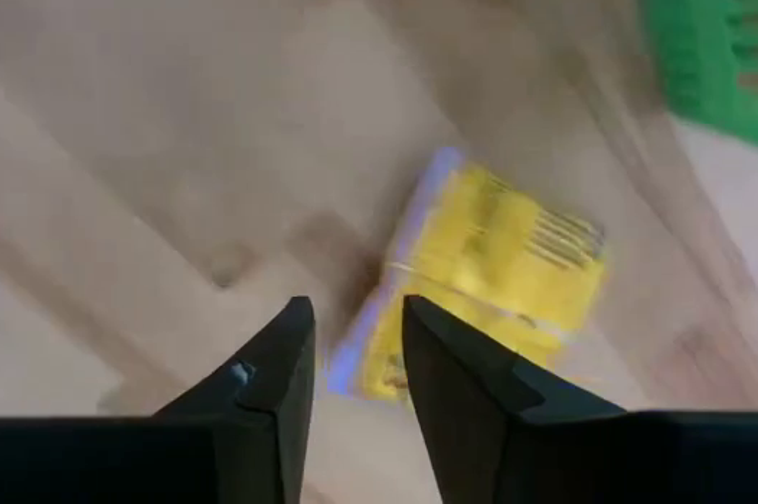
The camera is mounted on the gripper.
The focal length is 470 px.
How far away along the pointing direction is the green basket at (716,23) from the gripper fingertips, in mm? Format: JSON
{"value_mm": 33}
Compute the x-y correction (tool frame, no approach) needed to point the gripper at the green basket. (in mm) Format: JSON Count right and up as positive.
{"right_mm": 89, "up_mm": 66}
